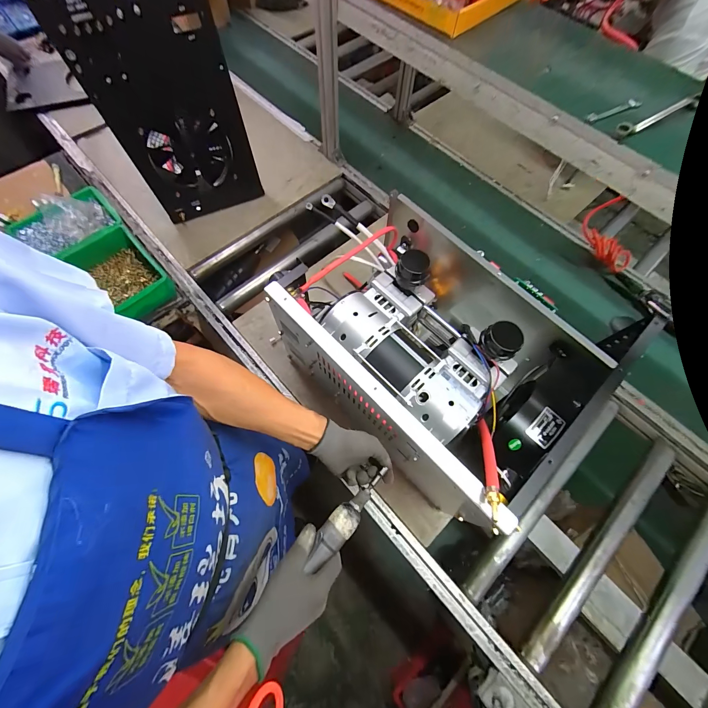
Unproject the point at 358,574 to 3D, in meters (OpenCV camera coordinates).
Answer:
(0.019, 0.937, 1.290)

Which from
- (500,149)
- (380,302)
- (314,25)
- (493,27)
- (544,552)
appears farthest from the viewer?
(314,25)

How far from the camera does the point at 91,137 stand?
104.2 cm

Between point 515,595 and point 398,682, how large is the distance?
1.620 feet

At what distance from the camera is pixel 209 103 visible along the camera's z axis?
27.71 inches

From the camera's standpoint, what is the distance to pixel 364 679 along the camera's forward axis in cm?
110.8

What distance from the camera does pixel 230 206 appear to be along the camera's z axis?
0.940 metres

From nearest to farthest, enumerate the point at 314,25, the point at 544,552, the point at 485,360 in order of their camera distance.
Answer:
the point at 485,360
the point at 544,552
the point at 314,25

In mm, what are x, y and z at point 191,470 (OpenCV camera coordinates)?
(-151, 108, 282)

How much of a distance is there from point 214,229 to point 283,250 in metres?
0.278

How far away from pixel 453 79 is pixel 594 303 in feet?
2.301

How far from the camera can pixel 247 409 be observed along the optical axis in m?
0.421

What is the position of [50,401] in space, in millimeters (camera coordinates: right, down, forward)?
(-185, 29, 185)

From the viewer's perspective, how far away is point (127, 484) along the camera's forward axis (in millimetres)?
209

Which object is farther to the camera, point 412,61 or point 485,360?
point 412,61

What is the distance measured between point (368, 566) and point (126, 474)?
1366 mm

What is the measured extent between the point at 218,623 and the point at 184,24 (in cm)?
100.5

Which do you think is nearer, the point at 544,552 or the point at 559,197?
the point at 544,552

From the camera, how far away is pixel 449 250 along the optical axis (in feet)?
2.453

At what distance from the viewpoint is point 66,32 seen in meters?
0.512

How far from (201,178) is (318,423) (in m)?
0.802

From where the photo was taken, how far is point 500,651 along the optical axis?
1.879 ft

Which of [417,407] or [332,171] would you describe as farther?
[332,171]
